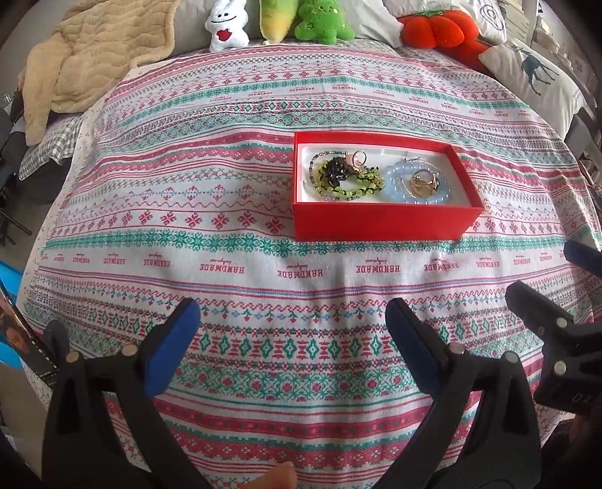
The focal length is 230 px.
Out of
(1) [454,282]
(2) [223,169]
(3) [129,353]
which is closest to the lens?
(3) [129,353]

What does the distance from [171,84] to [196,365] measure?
50.9 centimetres

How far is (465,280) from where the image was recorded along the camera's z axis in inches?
7.17

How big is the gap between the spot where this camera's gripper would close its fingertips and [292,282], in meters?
0.069

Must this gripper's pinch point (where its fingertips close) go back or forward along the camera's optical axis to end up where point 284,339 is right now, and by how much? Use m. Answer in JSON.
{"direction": "forward", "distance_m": 0.041}

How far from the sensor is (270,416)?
135 millimetres

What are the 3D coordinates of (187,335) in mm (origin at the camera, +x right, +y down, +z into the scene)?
(-48, 45, 93)

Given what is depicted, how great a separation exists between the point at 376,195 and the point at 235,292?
14.8cm

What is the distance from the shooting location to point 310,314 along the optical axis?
0.186 meters

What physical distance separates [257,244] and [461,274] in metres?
0.205

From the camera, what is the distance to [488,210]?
211 millimetres

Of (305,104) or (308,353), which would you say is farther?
(305,104)

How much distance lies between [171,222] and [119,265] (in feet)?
0.270

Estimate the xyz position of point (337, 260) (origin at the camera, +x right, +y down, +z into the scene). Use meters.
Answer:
(0.041, 0.019, 0.203)

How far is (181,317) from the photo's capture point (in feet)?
0.297

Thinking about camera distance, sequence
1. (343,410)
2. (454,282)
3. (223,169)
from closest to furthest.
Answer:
(343,410) → (454,282) → (223,169)

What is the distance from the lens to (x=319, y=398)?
144 mm

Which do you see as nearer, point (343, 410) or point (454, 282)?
point (343, 410)

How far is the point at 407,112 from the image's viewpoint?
0.998 feet

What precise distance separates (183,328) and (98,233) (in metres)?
0.232

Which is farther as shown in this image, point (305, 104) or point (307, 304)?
point (305, 104)

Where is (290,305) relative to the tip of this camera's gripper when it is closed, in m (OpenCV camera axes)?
(0.000, 0.021, 0.059)

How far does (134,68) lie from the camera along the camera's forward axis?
0.383 metres

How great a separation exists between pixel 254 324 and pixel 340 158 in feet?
0.550

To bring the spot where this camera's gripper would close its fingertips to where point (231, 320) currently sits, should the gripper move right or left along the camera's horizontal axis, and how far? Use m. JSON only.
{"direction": "left", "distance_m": 0.049}

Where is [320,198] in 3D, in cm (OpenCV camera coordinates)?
(2.5, -3.5, 19.4)

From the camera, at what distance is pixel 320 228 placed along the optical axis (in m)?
0.196
